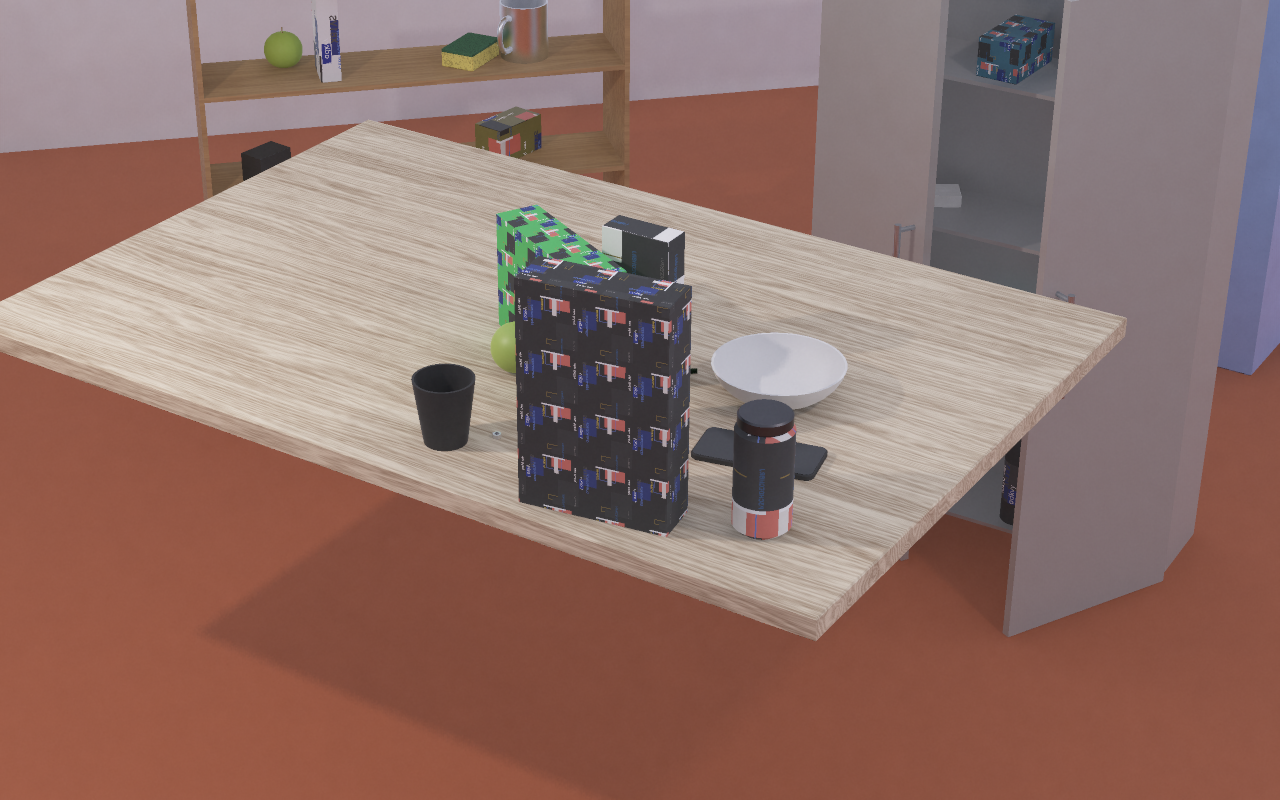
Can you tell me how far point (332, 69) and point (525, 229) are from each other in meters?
1.32

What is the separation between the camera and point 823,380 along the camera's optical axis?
9.348ft

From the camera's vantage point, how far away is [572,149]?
434.8 centimetres

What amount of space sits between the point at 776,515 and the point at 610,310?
11.66 inches

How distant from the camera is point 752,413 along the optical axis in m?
2.50

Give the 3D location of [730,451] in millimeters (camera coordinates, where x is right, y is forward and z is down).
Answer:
(106, 2703, 60)

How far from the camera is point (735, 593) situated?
8.073 ft

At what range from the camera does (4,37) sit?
5.23 metres

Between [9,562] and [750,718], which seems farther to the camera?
[9,562]

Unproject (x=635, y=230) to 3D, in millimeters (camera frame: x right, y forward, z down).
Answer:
(-5, 2833, -207)

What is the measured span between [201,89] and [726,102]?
1.92 m

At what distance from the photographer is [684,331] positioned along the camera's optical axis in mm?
2471

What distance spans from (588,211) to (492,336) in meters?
0.41

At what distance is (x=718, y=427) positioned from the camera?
2.77 m

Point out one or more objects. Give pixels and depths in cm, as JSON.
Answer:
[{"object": "jar", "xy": [763, 469], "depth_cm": 249.9}, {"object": "cup", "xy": [444, 404], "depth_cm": 267.5}]

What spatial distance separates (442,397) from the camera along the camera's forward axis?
8.757 feet

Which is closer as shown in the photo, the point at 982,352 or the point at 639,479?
the point at 639,479

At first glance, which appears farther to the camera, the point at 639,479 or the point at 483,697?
the point at 483,697
